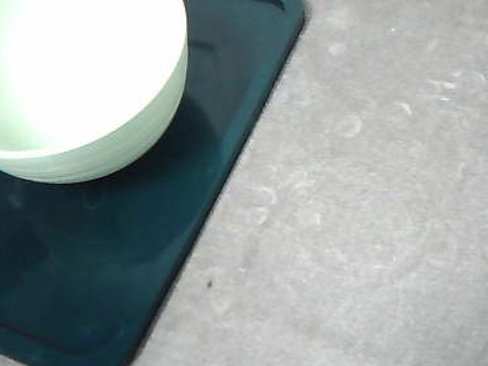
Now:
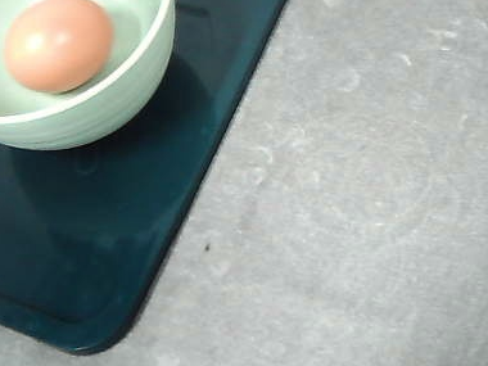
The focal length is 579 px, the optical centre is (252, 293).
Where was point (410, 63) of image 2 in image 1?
[410, 112]
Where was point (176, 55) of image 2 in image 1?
[187, 97]
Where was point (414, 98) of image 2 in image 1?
[413, 145]
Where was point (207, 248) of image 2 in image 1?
[209, 285]
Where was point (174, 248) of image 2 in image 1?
[176, 284]
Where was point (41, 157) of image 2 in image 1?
[50, 190]
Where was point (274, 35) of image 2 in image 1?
[280, 80]
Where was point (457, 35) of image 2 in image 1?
[456, 86]
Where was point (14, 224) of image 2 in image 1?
[21, 255]
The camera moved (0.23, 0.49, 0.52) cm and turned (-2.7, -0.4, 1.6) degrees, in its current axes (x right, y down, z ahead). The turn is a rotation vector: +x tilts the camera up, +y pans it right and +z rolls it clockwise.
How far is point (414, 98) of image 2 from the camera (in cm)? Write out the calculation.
Same point in image 1: (413, 145)
Lens distortion: small
Corrected for the turn = (413, 145) rotated by (2.7, 0.4, -1.6) degrees = (415, 111)
Disparity in y = 111 - 98 = 13 px
Pixels from centre = 111 - 293 = -182 px
Depth = (focal length × move down - pixels from centre × move ahead) / disparity = (579 × 0.49 - (-182) × 0.52) / 13 = (283.71 - (-94.64)) / 13 = 378.35 / 13 = 29.1 cm
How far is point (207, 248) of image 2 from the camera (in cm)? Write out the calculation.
Same point in image 1: (209, 285)
Lens distortion: small
Corrected for the turn = (209, 285) rotated by (2.7, 0.4, -1.6) degrees = (212, 259)
Disparity in y = 259 - 248 = 11 px
Pixels from centre = 259 - 293 = -34 px
Depth = (focal length × move down - pixels from centre × move ahead) / disparity = (579 × 0.49 - (-34) × 0.52) / 11 = (283.71 - (-17.68)) / 11 = 301.39 / 11 = 27.4 cm
